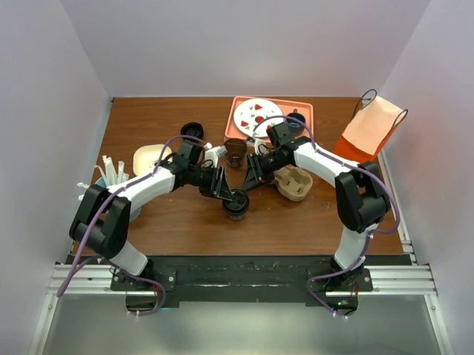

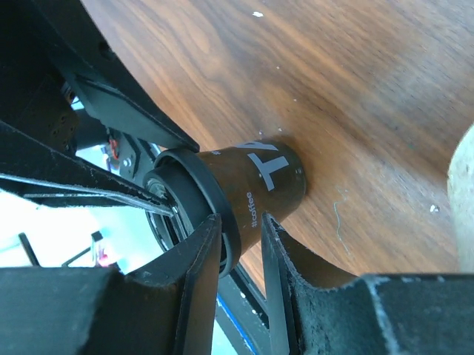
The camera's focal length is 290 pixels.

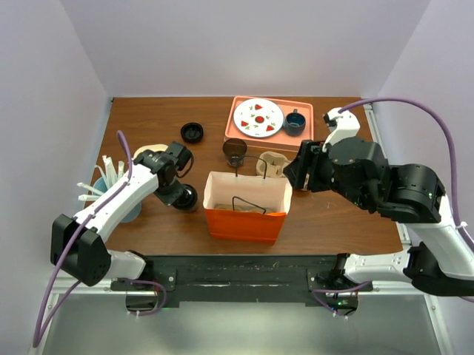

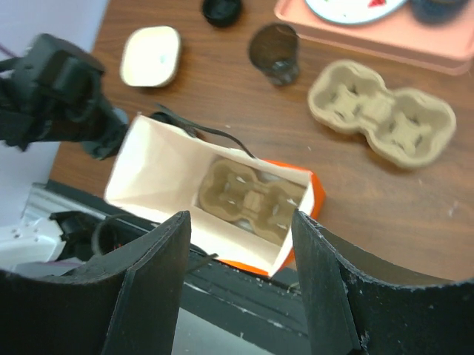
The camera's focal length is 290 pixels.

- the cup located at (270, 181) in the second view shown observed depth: 0.187 meters.
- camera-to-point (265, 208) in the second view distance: 0.181 meters.
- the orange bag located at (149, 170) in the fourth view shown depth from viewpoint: 0.382 meters.
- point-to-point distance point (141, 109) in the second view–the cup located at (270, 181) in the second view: 0.088 meters.
